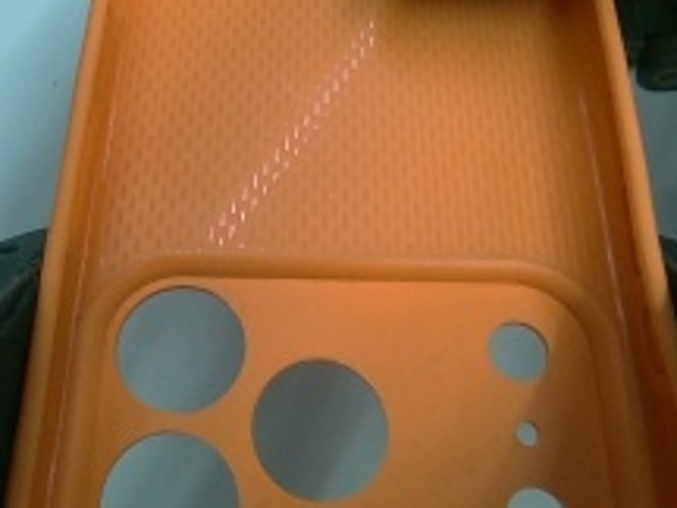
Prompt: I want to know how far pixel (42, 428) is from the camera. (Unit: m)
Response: 0.074

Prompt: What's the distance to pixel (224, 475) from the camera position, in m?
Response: 0.161

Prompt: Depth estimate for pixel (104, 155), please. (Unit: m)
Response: 0.089

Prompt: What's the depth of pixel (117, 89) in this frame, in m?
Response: 0.092

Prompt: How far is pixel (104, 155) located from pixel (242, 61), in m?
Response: 0.024

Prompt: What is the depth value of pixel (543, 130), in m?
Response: 0.097

